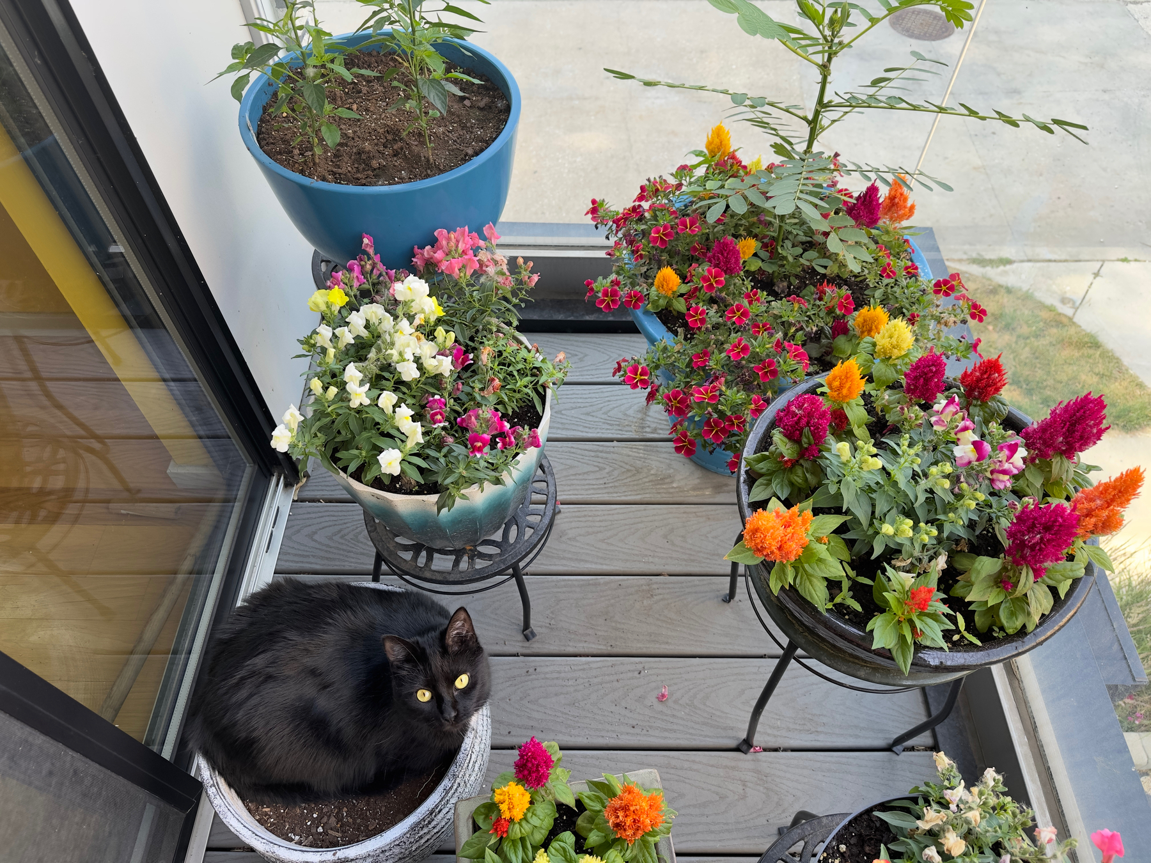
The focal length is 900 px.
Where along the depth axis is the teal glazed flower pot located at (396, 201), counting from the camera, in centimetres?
114.5 centimetres
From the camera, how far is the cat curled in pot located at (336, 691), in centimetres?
109.1 centimetres
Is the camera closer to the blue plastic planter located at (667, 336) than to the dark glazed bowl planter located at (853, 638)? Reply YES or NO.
NO
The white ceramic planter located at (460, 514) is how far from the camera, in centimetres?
107.2 centimetres
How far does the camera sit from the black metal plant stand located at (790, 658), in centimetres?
113.6 centimetres
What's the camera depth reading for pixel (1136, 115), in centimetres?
124.1 centimetres
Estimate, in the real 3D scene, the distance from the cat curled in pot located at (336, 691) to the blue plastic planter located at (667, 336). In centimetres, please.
67.5 centimetres
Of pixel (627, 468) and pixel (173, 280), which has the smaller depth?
pixel (173, 280)
